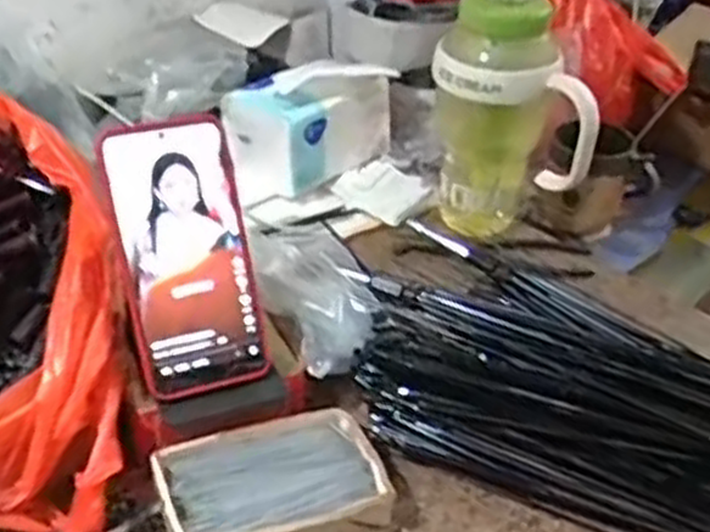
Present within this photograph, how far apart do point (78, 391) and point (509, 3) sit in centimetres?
45.7

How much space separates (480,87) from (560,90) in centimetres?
6.9

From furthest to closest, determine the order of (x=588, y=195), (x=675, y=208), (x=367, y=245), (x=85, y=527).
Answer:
(x=675, y=208) > (x=588, y=195) > (x=367, y=245) > (x=85, y=527)

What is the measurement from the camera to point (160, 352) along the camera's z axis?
54.3 cm

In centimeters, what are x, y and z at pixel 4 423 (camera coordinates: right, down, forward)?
(-19.5, 8.7, 49.4)

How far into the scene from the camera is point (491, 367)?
59.8 centimetres

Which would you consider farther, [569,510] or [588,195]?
[588,195]

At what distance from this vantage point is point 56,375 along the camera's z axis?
50.7 centimetres

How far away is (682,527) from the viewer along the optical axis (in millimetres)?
544

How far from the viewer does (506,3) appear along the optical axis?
0.726m

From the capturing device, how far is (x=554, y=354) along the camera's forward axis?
60.6cm

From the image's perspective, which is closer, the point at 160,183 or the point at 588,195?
the point at 160,183

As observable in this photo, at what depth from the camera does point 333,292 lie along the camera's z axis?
25.63 inches

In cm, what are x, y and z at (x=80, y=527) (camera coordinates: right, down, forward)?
(-16.4, 15.6, 52.7)

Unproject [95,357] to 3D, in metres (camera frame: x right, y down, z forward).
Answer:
(-0.153, 0.054, 0.527)

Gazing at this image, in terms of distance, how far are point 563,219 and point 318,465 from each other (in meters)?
0.474

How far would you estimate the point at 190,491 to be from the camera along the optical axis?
530 millimetres

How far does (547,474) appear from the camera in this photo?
1.876 feet

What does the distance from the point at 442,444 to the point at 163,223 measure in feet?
0.762

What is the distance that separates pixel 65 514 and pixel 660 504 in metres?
0.367

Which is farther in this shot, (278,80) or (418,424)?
(278,80)

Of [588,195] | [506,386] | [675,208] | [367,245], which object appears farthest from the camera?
[675,208]

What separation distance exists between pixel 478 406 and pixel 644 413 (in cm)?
10.8
